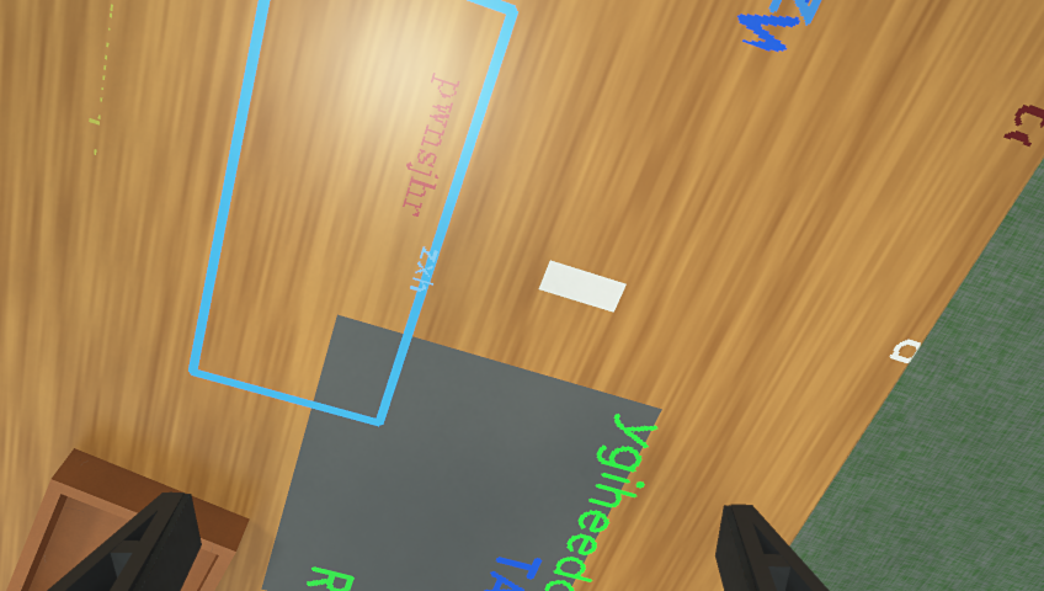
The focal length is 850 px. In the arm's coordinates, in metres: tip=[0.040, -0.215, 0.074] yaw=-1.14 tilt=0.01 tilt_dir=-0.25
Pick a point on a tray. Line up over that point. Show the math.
Tray: at (89, 526)
Where the gripper would land: (487, 224)
Gap right in the picture ≈ -0.155 m
Gap up in the picture ≈ -0.130 m
Picture right, in the arm's axes = (cos(yaw), sin(yaw)) = (cos(-1.14), sin(-1.14)) = (0.418, -0.909)
Picture up, in the arm's axes = (-sin(yaw), cos(yaw)) = (0.909, 0.418)
Move = gap right × picture right + gap up × picture up = -0.155 × (0.418, -0.909) + (-0.130) × (0.909, 0.418) = (-0.183, 0.087) m
Target = tip + move = (0.040, -0.215) + (-0.183, 0.087) = (-0.143, -0.128) m
Length of the move = √((-0.183)² + 0.087²) = 0.203 m
Lined up before moving (within 0.02 m)? 0.203 ≥ 0.02, so no
